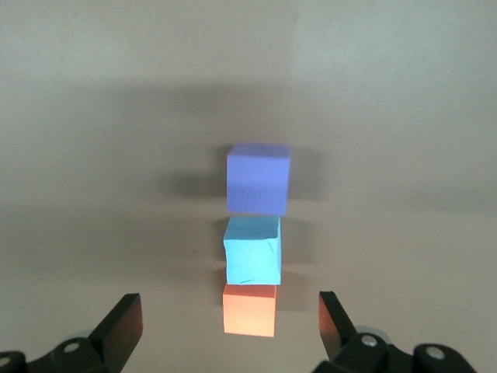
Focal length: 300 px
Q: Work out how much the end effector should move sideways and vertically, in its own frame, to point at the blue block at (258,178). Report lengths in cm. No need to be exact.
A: Go 2 cm to the right and 5 cm up.
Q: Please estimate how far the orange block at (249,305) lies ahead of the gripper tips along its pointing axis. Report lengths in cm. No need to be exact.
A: 18 cm or so.
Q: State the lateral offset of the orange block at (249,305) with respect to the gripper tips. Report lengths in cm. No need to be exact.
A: Maybe 1 cm to the right.
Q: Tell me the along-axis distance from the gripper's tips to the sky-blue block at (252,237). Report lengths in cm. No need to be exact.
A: Estimated 17 cm.
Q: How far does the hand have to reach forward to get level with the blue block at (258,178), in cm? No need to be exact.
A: Still 14 cm.
